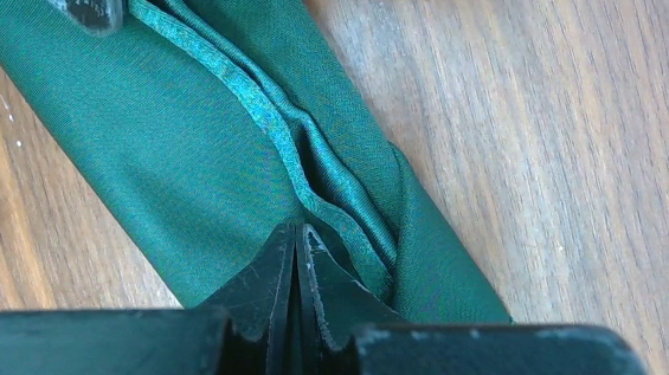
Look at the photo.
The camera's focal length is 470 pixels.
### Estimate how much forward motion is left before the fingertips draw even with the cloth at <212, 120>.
1.0 inches.

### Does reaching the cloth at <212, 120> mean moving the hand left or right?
Left.

